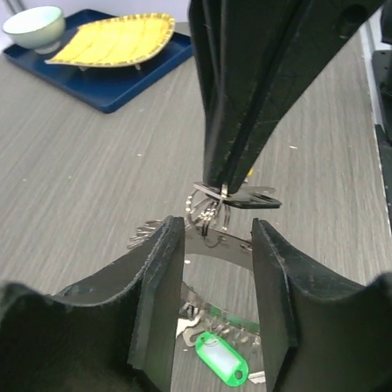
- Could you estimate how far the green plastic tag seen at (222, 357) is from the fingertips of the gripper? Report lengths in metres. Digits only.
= 0.162
